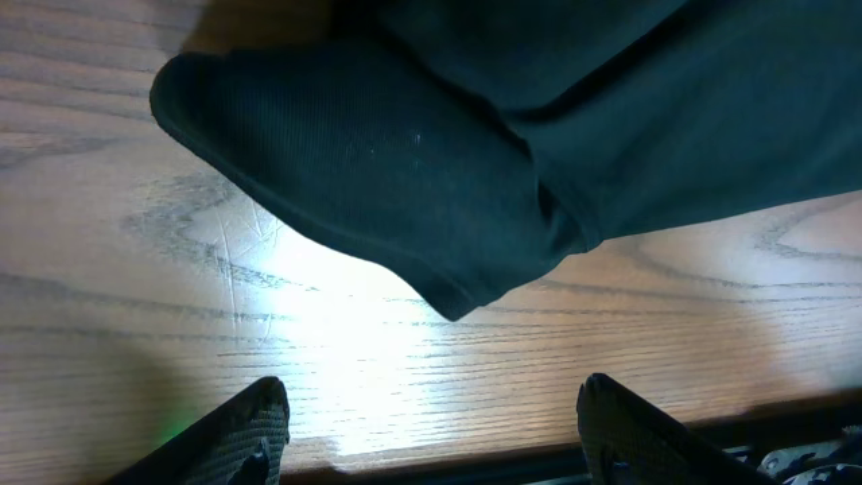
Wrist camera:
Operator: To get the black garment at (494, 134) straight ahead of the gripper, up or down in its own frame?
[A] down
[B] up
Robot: [B] up
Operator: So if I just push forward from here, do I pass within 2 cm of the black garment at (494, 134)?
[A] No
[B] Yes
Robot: [A] No
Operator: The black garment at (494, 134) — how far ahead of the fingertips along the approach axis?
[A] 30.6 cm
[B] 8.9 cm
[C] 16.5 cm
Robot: [B] 8.9 cm
